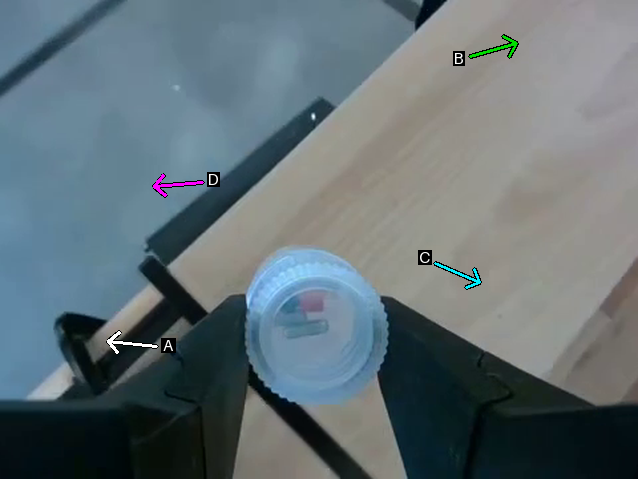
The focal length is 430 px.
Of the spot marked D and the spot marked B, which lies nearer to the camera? spot marked B
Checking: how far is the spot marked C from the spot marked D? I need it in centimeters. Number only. 125.1
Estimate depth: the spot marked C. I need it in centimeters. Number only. 25.6
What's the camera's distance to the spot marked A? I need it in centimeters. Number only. 36.8
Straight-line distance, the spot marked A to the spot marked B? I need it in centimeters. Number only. 39.6
